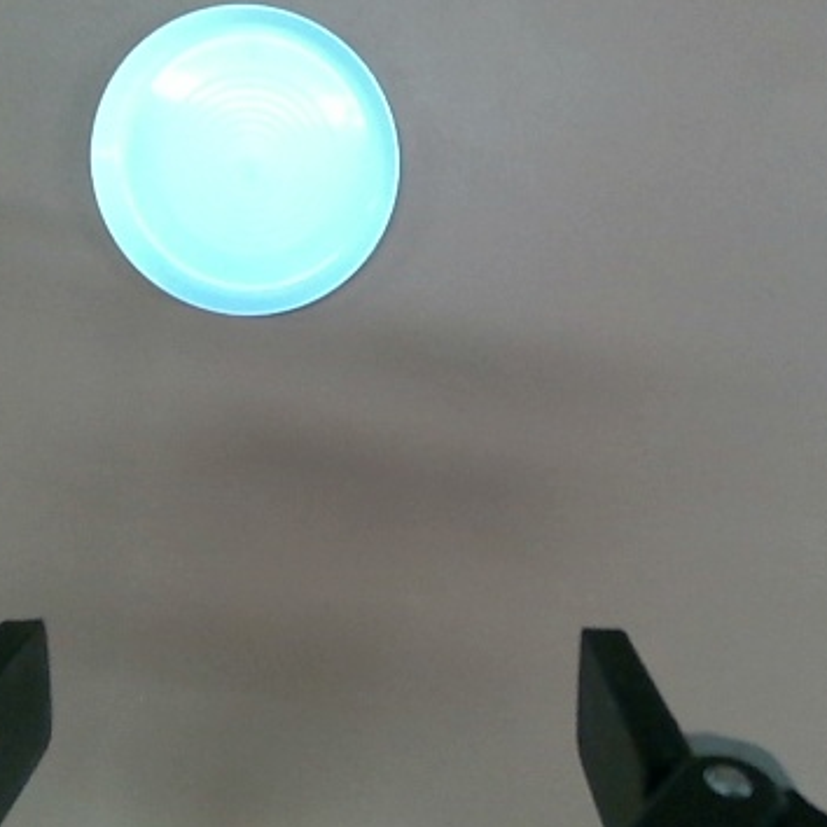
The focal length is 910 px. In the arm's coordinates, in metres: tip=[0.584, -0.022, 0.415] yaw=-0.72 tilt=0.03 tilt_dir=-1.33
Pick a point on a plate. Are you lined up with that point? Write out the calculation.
Plate: pixel (244, 141)
Spot straight below the gripper: (342, 327)
Error right in the picture ≈ -0.058 m
Error up in the picture ≈ 0.116 m
Picture right, in the arm's axes = (cos(yaw), sin(yaw)) = (cos(-0.72), sin(-0.72)) = (0.752, -0.659)
Picture up, in the arm's axes = (-sin(yaw), cos(yaw)) = (0.659, 0.752)
Move = error right * picture right + error up * picture up = -0.058 * (0.752, -0.659) + 0.116 * (0.659, 0.752) = (0.033, 0.125) m
Target = tip + move = (0.584, -0.022) + (0.033, 0.125) = (0.617, 0.103) m
Length of the move = sqrt(0.033^2 + 0.125^2) = 0.129 m
Lined up (within 0.02 m)? 0.129 >= 0.02, so no
